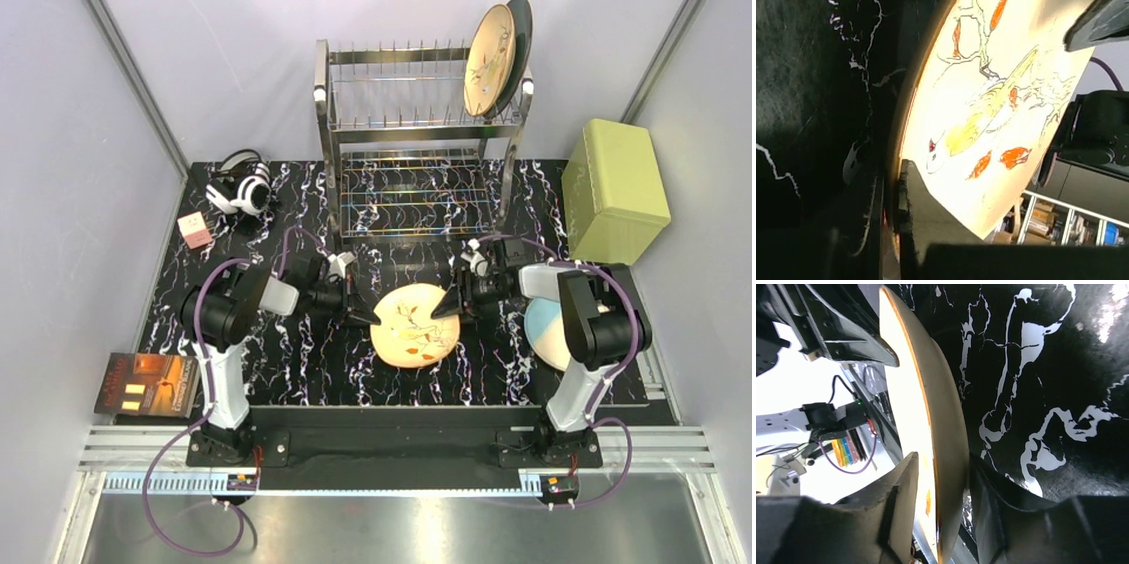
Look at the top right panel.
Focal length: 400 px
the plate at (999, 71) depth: 21.3 cm
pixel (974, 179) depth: 23.7 cm
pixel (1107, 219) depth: 411.8 cm
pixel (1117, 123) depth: 49.2 cm
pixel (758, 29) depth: 7.7 cm
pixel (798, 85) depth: 9.5 cm
